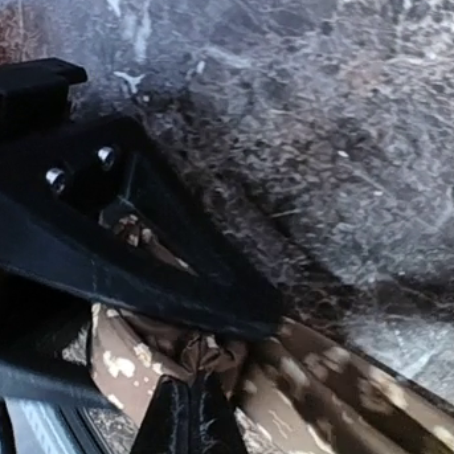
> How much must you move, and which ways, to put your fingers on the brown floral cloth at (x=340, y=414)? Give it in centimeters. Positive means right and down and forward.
3.5, 0.3, -0.7
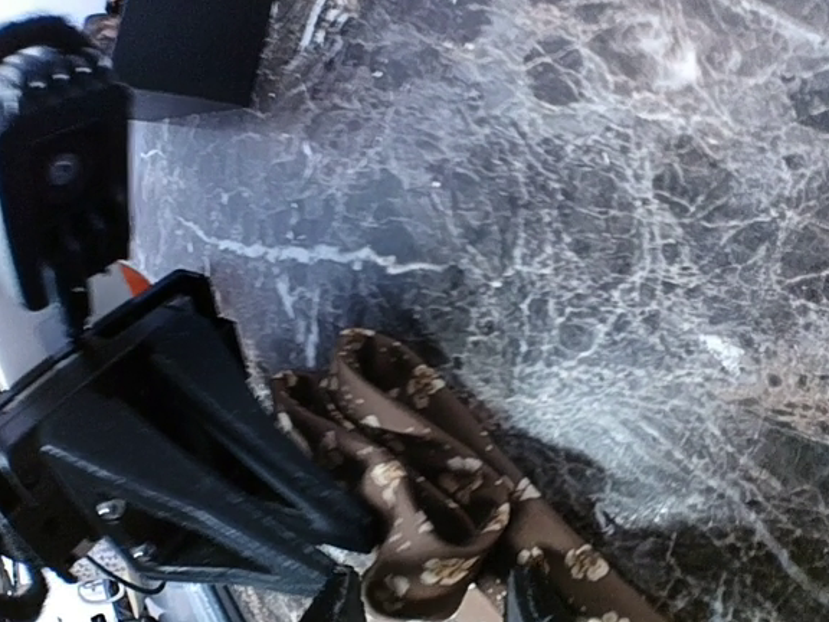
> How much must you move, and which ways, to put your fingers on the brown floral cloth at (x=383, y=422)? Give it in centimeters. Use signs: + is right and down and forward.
-1.2, -2.0, 3.2
